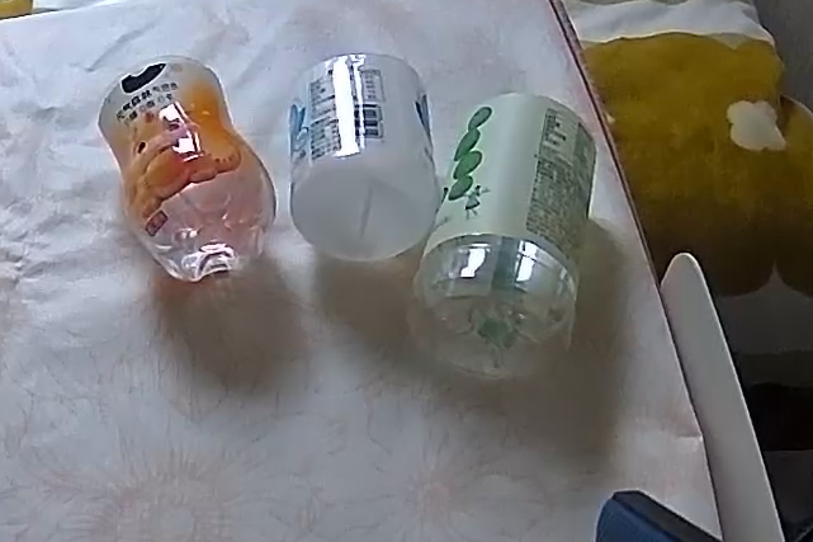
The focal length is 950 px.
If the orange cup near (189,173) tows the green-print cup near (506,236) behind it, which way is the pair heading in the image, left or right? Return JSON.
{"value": "left"}
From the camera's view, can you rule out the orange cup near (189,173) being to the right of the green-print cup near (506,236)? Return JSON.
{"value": "yes"}
